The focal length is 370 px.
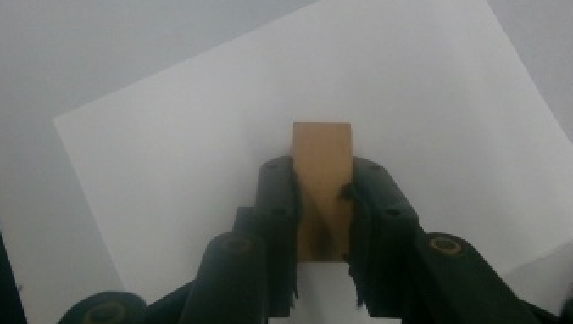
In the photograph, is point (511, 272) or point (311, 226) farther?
point (511, 272)

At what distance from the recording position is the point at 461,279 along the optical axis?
0.200 feet

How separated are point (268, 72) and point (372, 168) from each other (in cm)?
5.1

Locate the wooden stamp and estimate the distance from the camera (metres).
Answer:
[321,185], 0.091 metres

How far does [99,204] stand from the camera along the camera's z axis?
11.3 centimetres

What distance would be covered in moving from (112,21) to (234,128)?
0.054 meters

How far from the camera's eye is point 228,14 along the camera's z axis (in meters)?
0.125

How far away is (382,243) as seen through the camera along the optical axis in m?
0.073

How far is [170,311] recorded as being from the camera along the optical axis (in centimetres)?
6.5

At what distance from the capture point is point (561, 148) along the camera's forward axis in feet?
0.391

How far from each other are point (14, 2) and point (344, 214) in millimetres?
127

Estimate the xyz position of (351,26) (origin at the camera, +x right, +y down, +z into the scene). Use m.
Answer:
(0.022, -0.045, 0.125)

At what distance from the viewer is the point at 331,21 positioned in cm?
12.5

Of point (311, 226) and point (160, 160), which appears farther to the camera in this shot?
point (160, 160)

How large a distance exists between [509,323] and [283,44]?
0.100 m

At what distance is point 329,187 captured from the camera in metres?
0.091

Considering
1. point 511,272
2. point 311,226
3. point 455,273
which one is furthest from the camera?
point 511,272

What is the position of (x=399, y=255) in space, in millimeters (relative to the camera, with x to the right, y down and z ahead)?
(23, 19, 74)
